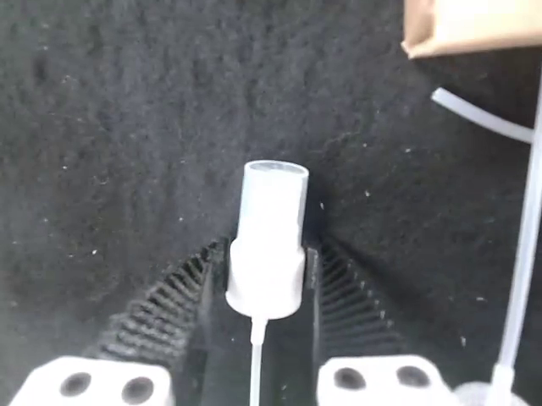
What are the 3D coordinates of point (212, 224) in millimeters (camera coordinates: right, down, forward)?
(-20, 10, 142)

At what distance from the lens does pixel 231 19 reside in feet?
0.40

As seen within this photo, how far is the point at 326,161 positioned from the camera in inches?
4.91

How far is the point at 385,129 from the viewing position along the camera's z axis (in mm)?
117

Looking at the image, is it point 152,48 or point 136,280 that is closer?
point 152,48

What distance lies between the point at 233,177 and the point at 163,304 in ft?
0.17

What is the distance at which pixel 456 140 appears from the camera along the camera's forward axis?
0.11 m

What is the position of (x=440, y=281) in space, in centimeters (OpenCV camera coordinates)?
(5.6, 2.7, 12.5)

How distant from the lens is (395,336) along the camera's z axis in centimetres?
9.3

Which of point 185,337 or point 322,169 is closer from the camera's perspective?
point 185,337

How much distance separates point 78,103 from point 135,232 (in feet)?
0.17

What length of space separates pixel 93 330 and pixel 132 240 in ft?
0.18

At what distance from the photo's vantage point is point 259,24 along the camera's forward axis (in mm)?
119

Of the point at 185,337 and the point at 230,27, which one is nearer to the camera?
the point at 185,337

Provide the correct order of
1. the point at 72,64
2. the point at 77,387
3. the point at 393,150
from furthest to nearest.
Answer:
the point at 72,64 > the point at 393,150 > the point at 77,387

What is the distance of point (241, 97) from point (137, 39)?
0.136 ft

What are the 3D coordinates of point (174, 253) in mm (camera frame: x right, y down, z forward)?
(-36, 21, 150)

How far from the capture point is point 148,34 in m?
0.13

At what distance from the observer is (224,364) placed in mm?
155

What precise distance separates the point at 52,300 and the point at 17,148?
71 millimetres

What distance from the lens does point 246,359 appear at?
0.493 feet

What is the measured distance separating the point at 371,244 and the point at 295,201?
0.04m

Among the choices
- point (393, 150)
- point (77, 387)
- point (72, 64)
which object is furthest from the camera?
point (72, 64)
